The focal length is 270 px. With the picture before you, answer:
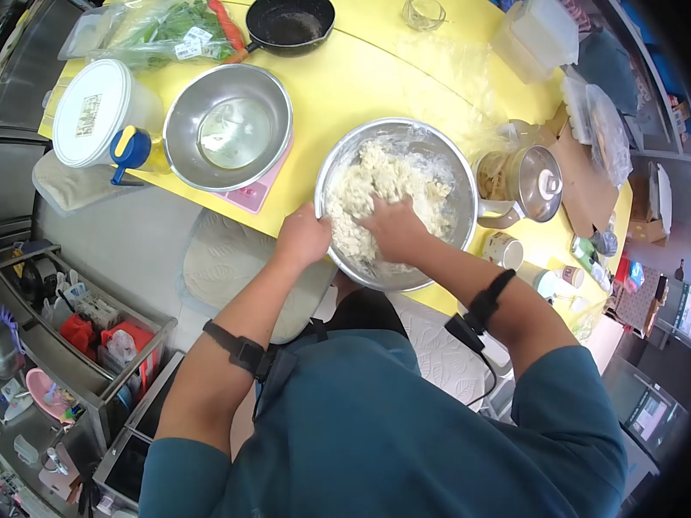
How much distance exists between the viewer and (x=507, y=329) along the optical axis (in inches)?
11.44

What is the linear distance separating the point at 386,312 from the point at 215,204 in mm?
526

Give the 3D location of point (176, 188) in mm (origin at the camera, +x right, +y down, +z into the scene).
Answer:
(-361, -155, 474)

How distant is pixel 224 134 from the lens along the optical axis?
437 millimetres

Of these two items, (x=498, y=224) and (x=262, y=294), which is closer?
(x=262, y=294)

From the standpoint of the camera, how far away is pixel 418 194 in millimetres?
552

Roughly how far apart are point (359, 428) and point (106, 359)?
1419 mm

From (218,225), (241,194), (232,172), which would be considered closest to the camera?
(232,172)

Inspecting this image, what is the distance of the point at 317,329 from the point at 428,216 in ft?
1.12

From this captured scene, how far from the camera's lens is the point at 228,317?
29.9 cm

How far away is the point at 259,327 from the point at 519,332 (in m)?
0.33

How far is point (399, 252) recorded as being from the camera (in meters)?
0.45

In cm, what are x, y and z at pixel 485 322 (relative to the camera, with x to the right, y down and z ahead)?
(19.8, 8.7, 32.7)

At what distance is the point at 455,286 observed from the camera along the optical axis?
365 millimetres

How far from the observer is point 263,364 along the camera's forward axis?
29.7 cm

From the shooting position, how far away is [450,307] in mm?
625

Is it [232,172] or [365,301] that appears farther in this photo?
[365,301]

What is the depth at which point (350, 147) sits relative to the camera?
0.46 metres

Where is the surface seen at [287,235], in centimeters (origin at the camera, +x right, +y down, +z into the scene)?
(-8.5, -3.5, 38.6)

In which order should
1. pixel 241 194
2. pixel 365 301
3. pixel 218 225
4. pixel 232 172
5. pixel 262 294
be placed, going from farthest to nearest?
1. pixel 365 301
2. pixel 218 225
3. pixel 241 194
4. pixel 232 172
5. pixel 262 294

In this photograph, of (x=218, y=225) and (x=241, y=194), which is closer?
(x=241, y=194)

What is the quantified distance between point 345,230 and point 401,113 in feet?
1.01

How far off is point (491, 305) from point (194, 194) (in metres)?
0.58
